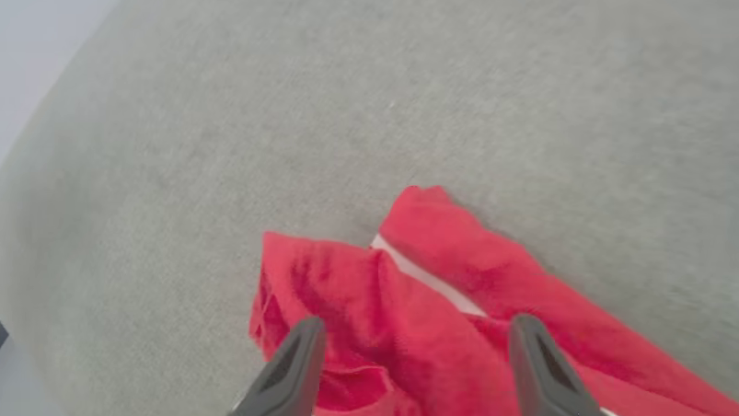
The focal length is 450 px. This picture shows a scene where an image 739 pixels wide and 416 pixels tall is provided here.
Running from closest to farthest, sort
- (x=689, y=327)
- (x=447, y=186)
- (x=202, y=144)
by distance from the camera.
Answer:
(x=689, y=327)
(x=447, y=186)
(x=202, y=144)

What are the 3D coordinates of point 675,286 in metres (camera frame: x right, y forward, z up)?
(0.127, 0.176, -0.032)

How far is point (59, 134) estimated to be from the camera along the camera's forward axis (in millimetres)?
427

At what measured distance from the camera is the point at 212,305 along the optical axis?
280mm

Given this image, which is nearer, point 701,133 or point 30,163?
point 701,133

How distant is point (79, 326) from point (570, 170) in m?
0.356

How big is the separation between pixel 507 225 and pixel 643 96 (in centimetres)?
9.4

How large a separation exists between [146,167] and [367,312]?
0.798 feet

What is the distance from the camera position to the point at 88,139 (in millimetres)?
400

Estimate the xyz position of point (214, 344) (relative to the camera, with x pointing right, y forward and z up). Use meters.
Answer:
(-0.092, 0.271, -0.081)

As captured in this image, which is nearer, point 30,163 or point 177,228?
point 177,228

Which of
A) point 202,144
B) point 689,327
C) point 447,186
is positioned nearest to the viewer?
point 689,327

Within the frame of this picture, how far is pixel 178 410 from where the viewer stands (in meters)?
0.274

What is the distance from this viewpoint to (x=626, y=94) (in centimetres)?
22.1

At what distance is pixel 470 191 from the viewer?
0.230 metres

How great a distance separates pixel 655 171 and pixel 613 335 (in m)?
0.080

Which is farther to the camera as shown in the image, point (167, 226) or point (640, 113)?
point (167, 226)

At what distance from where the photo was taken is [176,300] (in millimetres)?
296

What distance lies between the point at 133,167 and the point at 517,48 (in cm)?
28.6

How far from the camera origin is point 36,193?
41.9 cm

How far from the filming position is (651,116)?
0.211 m

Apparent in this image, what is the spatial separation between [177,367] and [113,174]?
0.171m

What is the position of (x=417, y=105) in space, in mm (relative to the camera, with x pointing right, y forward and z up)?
(28, 268, 59)
